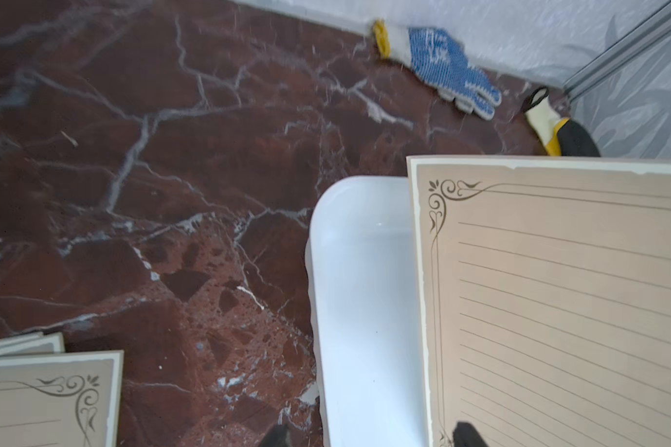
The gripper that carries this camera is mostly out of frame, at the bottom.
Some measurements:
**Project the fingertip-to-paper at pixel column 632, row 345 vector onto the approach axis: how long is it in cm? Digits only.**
5.3

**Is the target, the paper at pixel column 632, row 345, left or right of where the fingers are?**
right

